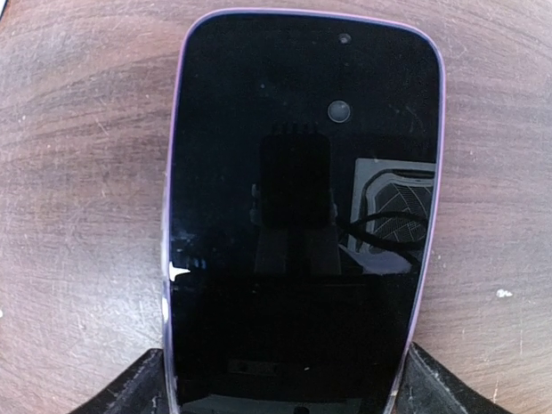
Q: From where this photo was taken, how far away is the point at (330,197)?
A: 8.2 cm
Q: How far is it from the point at (377,201) over to the point at (327,218)?
A: 1.5 cm
Q: How far into the scene is the point at (51,316), counting from the camera?
A: 9.6 cm
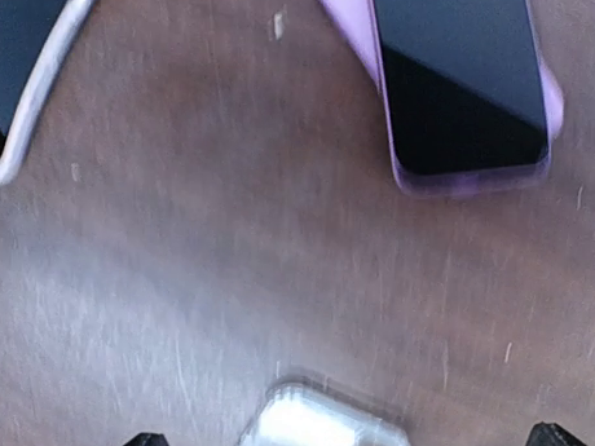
Q: From where this photo was taken, how far away is the point at (567,62)?
A: 17.5 cm
Q: How far is it from the point at (158,181) over to the point at (375,1)?
A: 12.0 cm
Q: How far into the scene is the point at (170,149), counting from the camera?
A: 18.5 cm
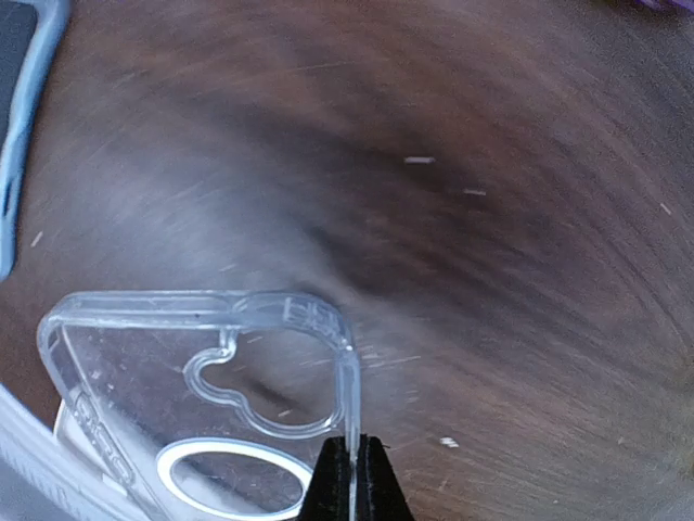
Q: From where this photo was taken, how far away is the point at (165,36)?
A: 10.7 cm
Q: How far is it from the point at (189,340) over to the point at (341,83)?
A: 11.8 cm
Q: How far into the scene is the point at (601,131), counting from the camera?
A: 10.7 cm
